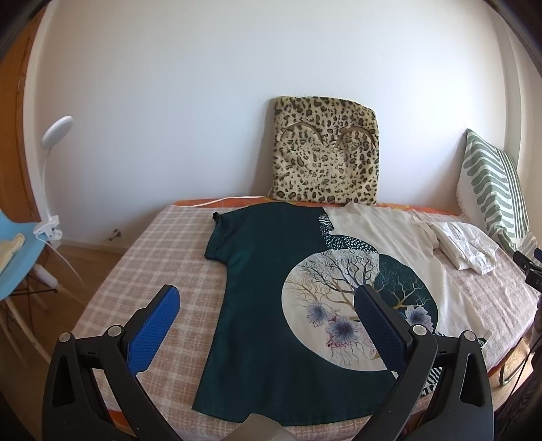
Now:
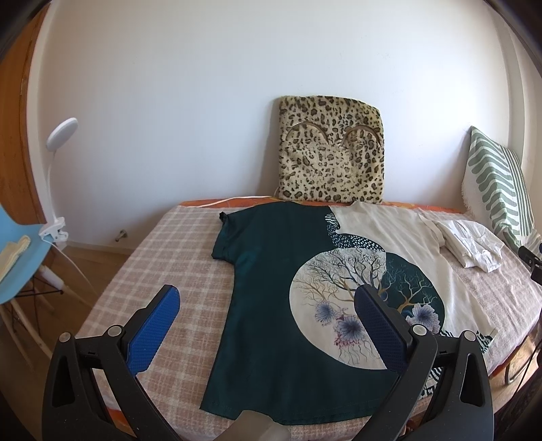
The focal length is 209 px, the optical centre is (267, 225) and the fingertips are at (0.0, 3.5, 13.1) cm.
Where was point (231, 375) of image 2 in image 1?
[222, 375]
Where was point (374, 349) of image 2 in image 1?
[368, 350]
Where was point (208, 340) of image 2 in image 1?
[200, 341]
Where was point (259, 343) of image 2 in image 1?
[251, 344]
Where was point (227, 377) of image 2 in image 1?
[219, 377]
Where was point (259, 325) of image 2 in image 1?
[251, 326]
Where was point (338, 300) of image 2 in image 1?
[331, 301]
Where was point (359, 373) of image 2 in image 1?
[350, 374]
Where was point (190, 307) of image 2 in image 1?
[182, 307]
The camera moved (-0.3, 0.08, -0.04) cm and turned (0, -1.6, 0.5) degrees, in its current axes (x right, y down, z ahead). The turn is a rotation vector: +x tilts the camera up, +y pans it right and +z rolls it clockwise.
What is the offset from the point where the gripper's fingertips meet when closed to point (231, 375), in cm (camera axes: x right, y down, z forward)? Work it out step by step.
Match in image 1: (222, 375)
Lens distortion: too large to triangulate
Depth by eye ≈ 20.0 cm
Right of the camera ≈ -4.3 cm
Down from the camera ≈ 17.9 cm
From the fingertips = (right, down, depth) - fingertips = (-4.3, 17.9, 20.0) - (0.0, 3.5, 13.1) = (-4.3, 14.4, 6.9) cm
Is that point where the fingertips would close? no
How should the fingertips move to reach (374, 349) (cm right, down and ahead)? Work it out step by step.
Match in image 1: (368, 350)
Lens distortion: too large to triangulate
Depth by eye ≈ 21.6 cm
Right of the camera ≈ 14.3 cm
Down from the camera ≈ 16.6 cm
From the fingertips = (right, down, depth) - fingertips = (14.3, 16.6, 21.6) - (0.0, 3.5, 13.1) = (14.3, 13.1, 8.5) cm
Is that point where the fingertips would close? no
